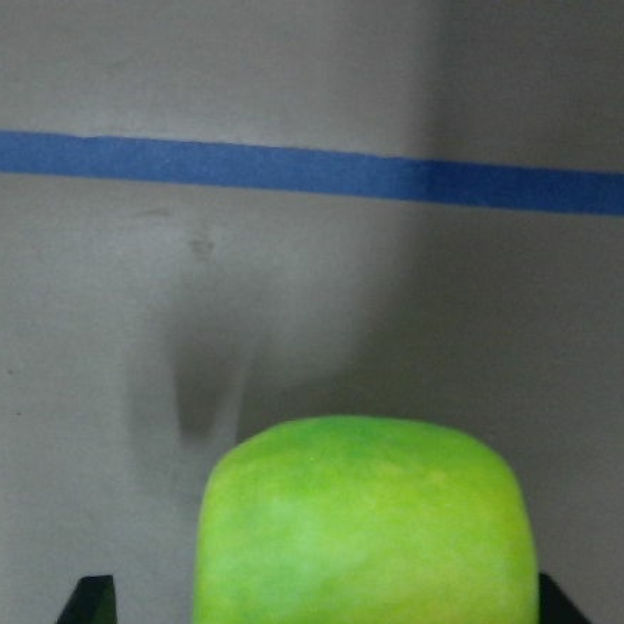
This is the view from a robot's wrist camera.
does the apple fall within 2.1 cm of gripper tips
Answer:
no
